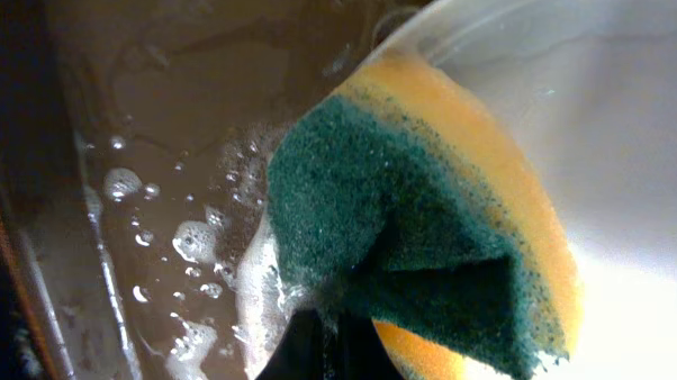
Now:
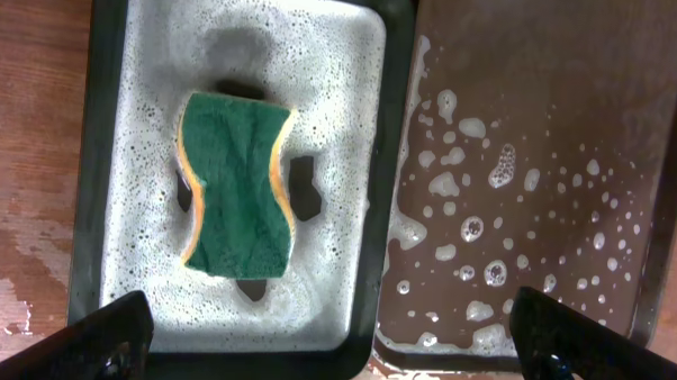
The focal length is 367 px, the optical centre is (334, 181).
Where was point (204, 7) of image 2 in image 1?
out of view
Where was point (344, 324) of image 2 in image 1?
out of view
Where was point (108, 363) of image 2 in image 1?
on the gripper
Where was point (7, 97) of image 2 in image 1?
out of view
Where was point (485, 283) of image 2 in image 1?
out of view
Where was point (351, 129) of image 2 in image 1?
out of view
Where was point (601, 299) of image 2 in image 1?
out of view
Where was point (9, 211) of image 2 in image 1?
out of view
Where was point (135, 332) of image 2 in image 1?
on the gripper
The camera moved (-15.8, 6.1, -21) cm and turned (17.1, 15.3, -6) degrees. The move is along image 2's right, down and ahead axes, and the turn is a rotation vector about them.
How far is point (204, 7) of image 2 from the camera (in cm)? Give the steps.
In image 1: out of view, so can't triangulate
Estimated depth ~ 23.9 cm
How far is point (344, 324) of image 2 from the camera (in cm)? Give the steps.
In image 1: out of view, so can't triangulate
Estimated depth ~ 28.2 cm
